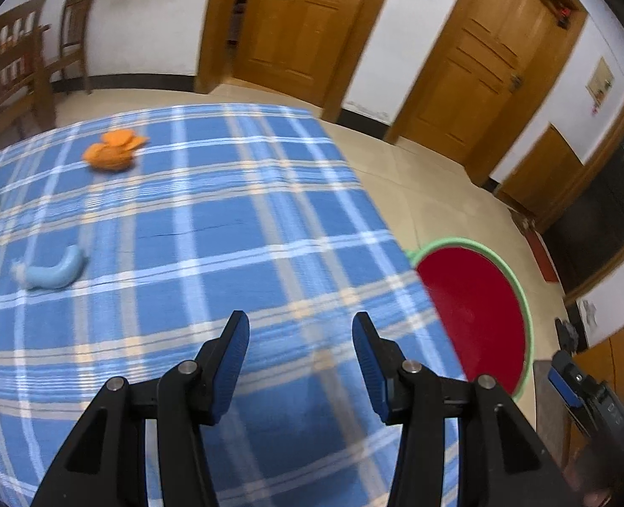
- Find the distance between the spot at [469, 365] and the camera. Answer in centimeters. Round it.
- The spot at [469, 365] appears at a camera distance of 37 centimeters.
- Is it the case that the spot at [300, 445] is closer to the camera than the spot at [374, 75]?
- yes
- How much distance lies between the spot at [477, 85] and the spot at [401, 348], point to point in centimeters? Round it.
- The estimated distance from the spot at [401, 348] to the spot at [477, 85] is 212 centimeters.
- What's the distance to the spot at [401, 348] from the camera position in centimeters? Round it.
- By my estimate, the spot at [401, 348] is 18 centimeters from the camera.
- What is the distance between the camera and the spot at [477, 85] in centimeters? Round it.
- Along the camera's viewing axis, the spot at [477, 85] is 134 centimeters out.
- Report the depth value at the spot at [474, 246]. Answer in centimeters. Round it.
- The distance from the camera to the spot at [474, 246] comes out to 33 centimeters.
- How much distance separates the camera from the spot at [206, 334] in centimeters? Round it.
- From the viewpoint of this photo, the spot at [206, 334] is 15 centimeters away.
